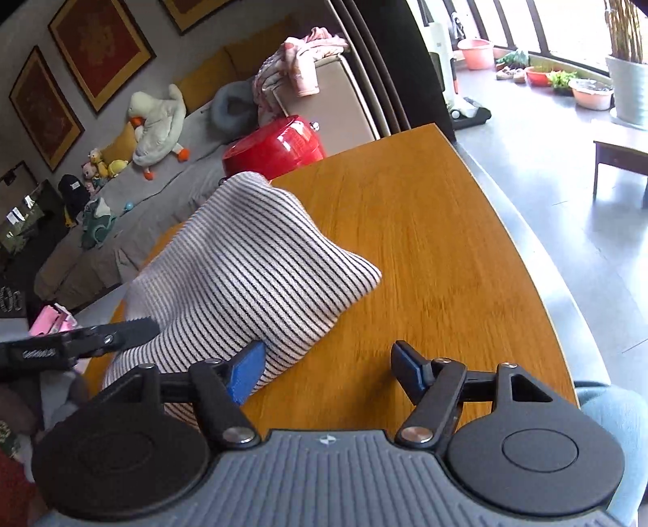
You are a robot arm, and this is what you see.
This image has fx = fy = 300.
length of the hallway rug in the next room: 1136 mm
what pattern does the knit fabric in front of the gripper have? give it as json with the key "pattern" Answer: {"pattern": "stripes"}
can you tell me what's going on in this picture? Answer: a black gripper is facing a wooden table with a striped knit garment and a shiny red object on it, with a sofa full of plush toys and potted plants by a window in the background.
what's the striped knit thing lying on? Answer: the wooden table
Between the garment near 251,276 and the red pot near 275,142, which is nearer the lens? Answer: The garment.
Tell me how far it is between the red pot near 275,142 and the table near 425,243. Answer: Approx. 54.7cm.
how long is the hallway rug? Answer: 1136 mm
